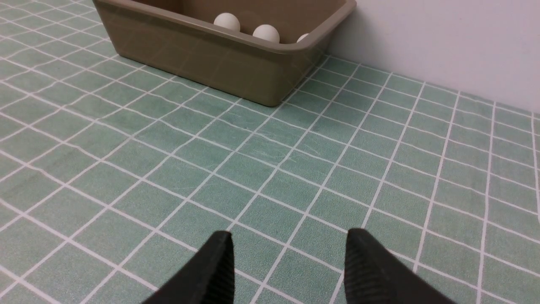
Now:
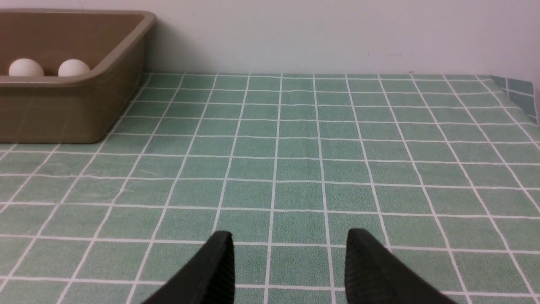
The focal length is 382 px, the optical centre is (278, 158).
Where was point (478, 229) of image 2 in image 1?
out of view
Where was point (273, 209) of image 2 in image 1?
[426, 229]
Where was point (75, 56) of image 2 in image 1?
[269, 22]
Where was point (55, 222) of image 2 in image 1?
[229, 166]
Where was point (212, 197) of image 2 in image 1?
[366, 193]
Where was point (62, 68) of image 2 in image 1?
[258, 30]
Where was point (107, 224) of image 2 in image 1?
[270, 184]
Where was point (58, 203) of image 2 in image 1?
[234, 150]
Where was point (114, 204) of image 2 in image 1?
[279, 168]
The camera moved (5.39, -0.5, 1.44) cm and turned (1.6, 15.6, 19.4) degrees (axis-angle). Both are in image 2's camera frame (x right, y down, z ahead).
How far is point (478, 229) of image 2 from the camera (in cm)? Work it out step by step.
Match in image 1: out of view, so can't triangulate
Depth by eye: about 31.9 cm
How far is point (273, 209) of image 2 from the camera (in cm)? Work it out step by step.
Match in image 1: (426, 229)
Lens distortion: small
Corrected for the turn = (426, 229) rotated by (-1.6, -15.6, -19.4) degrees = (333, 202)
Shift in x = 333 - 273 = 60 px
Pixels from centre = 333 - 278 = 55 px
Depth = (focal length * move right - pixels from centre * move ahead) / shift = (382 * 5.39 - 55 * 1.44) / 60 = (2058.98 - 79.2) / 60 = 1979.78 / 60 = 33.0 cm
